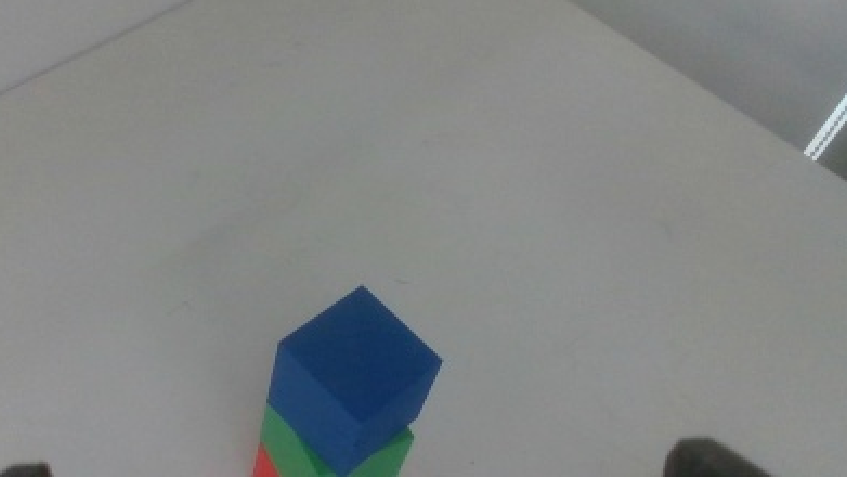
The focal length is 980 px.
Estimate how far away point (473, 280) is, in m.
0.633
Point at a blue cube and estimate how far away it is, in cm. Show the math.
Position in the image: (358, 367)
Edge pixels: (297, 431), (402, 325)
Size in pixels = sqrt((402 - 297)**2 + (431 - 325)**2) = 149 px
Real size ~ 6.6 cm
Depth = focal length * real size / size in pixels = 980 * 6.6 / 149 = 43.4 cm
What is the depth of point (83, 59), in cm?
71.8
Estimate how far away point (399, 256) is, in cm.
63.9
